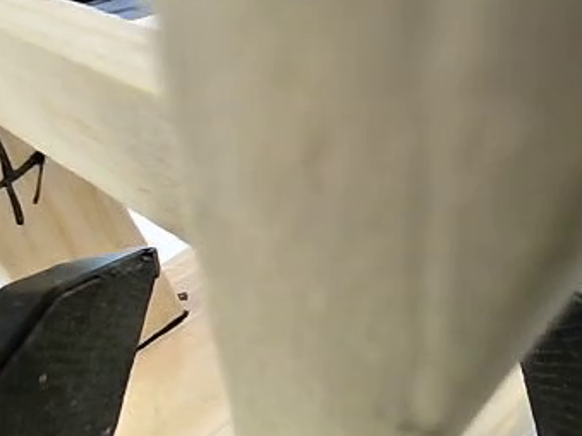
How far is the surface at (11, 409) from the surface at (88, 325)? 1.9 centimetres
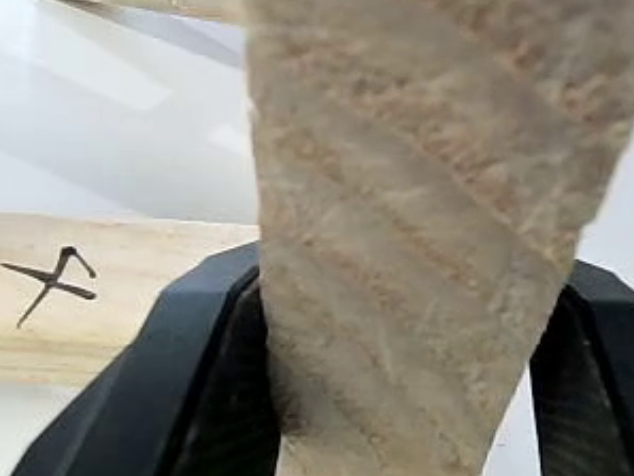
How far is the surface at (184, 160) from the surface at (143, 251)? 8.5 centimetres
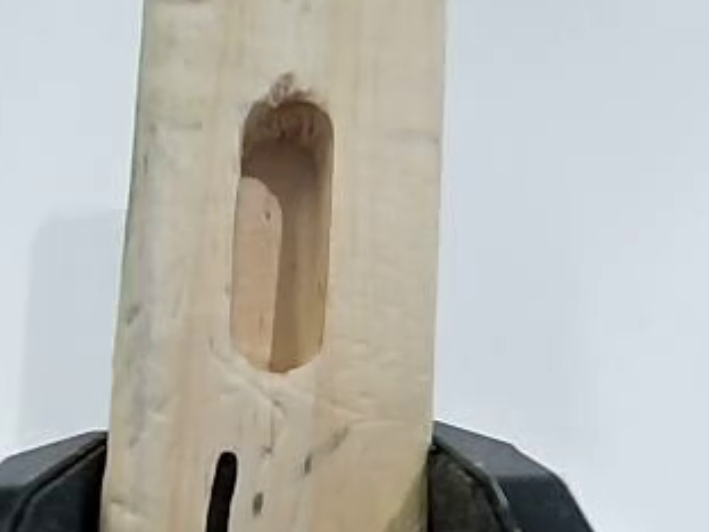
How far is the surface at (410, 21) from the surface at (196, 355)? 5.6 centimetres
